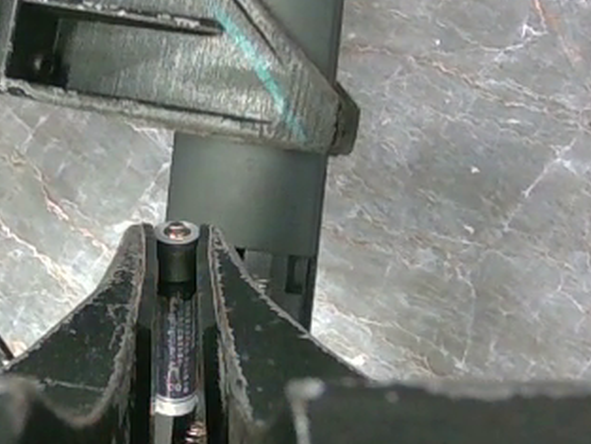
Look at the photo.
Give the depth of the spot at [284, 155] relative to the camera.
Close to 17.5 centimeters.

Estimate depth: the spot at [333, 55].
Somewhere near 17.4 centimeters.

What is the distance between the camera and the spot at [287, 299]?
About 17.9 centimeters.

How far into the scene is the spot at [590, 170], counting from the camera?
The spot at [590, 170] sits about 32.8 centimeters away.

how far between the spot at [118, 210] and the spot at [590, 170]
Estimated: 21.4 centimeters.

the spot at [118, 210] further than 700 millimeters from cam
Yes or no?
No.

